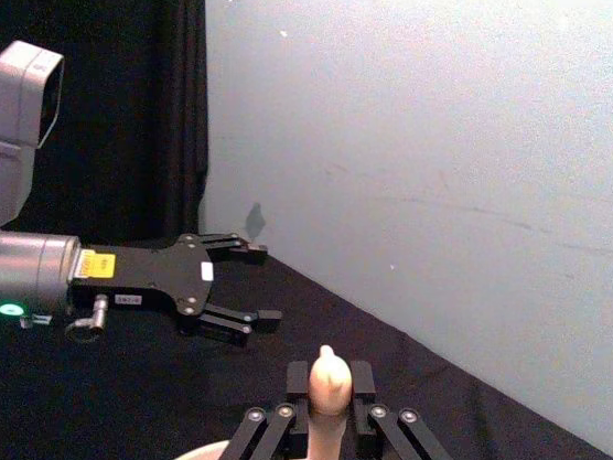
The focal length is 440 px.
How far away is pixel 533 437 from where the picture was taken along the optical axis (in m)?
0.38

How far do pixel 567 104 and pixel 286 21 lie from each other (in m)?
0.46

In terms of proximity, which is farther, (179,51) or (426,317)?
(179,51)

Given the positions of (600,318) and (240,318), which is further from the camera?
(600,318)

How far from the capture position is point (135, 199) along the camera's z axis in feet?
3.07

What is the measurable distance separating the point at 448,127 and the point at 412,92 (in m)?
0.07

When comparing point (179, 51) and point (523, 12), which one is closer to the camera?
point (523, 12)

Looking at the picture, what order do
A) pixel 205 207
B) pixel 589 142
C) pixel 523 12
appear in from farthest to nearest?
pixel 205 207, pixel 523 12, pixel 589 142

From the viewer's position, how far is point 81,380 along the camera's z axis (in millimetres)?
402

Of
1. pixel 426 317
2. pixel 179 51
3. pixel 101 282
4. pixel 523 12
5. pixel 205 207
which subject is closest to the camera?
pixel 101 282

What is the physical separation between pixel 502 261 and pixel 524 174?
9.2 cm

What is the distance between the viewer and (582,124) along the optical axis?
1.235 ft

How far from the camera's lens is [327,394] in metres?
0.14

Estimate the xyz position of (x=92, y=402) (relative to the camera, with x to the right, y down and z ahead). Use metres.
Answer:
(-0.188, 0.151, 0.376)

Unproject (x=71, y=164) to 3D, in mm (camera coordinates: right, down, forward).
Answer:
(-461, -127, 850)

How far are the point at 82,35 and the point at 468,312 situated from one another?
0.82m

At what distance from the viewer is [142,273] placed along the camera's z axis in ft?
1.05

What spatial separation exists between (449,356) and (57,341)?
43.8 cm

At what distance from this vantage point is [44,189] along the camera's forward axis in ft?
2.74

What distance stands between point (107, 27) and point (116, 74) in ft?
0.28

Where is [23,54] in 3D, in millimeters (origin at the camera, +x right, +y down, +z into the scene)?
(-142, -88, 218)

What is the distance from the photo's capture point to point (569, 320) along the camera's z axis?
0.40 metres

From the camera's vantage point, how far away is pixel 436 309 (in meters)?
0.52
